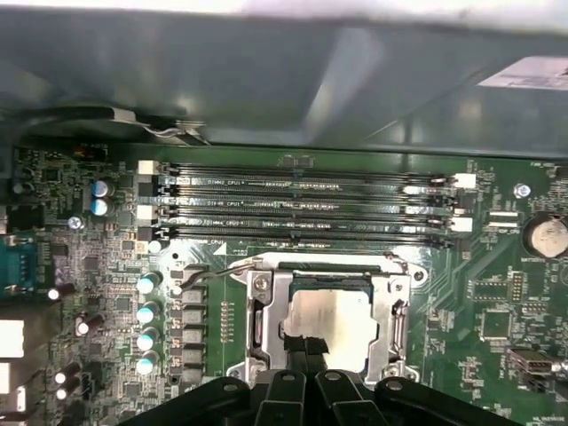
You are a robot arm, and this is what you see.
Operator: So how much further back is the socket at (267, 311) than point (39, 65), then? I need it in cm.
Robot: The distance from the camera to the socket at (267, 311) exceeds that to point (39, 65) by 9.5 cm.
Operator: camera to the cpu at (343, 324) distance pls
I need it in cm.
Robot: The range from the camera to the cpu at (343, 324) is 18.0 cm.
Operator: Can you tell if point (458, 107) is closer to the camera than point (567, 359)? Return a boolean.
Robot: true
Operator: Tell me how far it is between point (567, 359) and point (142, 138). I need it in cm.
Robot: The actual distance between point (567, 359) and point (142, 138) is close to 25.7 cm.
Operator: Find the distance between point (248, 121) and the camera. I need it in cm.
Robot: The depth of point (248, 121) is 13.7 cm.
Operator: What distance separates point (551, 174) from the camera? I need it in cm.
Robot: In camera coordinates, point (551, 174) has a depth of 18.6 cm.
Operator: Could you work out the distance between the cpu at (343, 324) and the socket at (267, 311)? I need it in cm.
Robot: The distance separating the cpu at (343, 324) and the socket at (267, 311) is roughly 3.9 cm.
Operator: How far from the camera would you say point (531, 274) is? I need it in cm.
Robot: In this image, the depth of point (531, 274) is roughly 19.0 cm.
